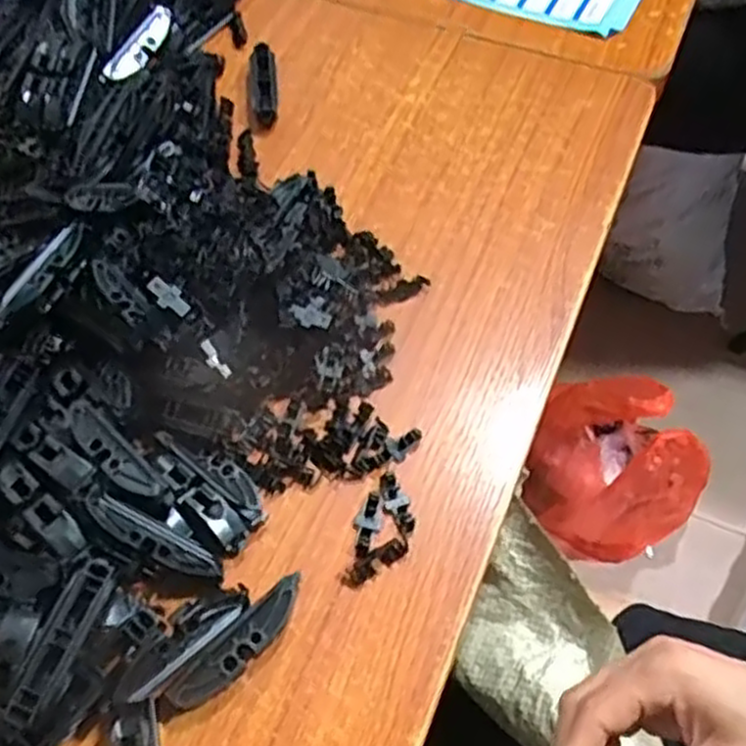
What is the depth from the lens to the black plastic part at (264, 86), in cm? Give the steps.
Opposite edges: (260, 42), (264, 130)
True size across the view ≈ 6.5 cm
Size in the image = √((264 − 260)² + (130 − 42)²) = 88 px
Focal length ≈ 770 px
Distance from the camera = focal length × true size / size in the image = 770 × 6.5 / 88 = 56.9 cm
